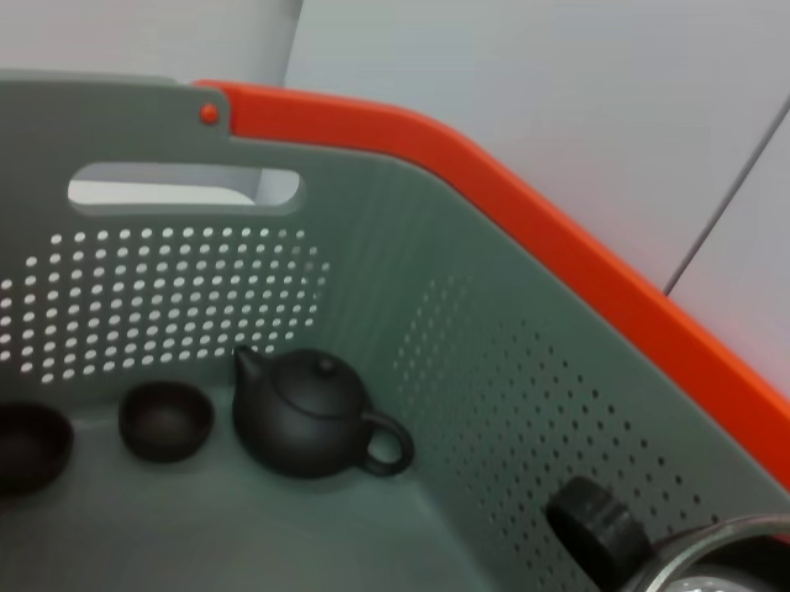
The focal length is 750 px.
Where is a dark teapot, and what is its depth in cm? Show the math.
Pixel: (309, 417)
Edge pixels: (233, 411), (380, 416)
Size in the image = sqrt((380 - 233)**2 + (416 - 411)**2) = 147 px
Physical size ~ 8.0 cm
Depth = focal length * physical size / size in the image = 750 * 8.0 / 147 = 40.8 cm
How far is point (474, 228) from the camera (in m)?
0.368
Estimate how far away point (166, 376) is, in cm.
40.8
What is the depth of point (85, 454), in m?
0.376
